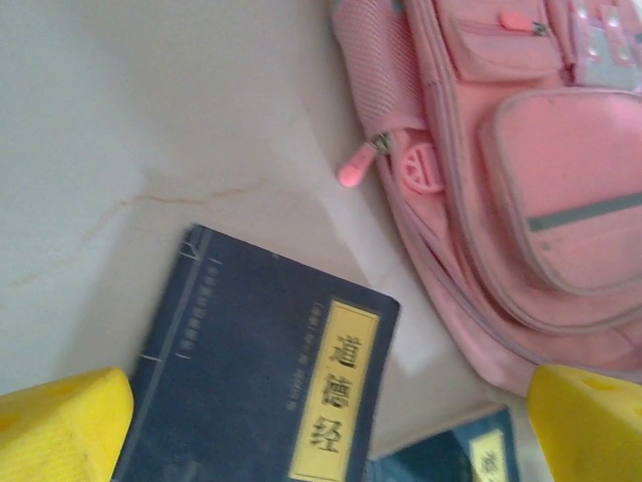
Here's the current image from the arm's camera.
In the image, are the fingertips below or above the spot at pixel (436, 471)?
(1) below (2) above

(2) above

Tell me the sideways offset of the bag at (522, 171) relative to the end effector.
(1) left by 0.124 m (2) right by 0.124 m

(2) right by 0.124 m

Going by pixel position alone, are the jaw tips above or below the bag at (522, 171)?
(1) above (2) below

(2) below

